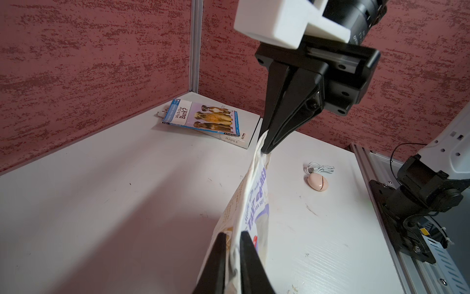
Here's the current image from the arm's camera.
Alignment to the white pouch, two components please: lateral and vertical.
7 mm to the right / 7 mm up.

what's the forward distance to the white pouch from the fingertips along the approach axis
About 10 mm.

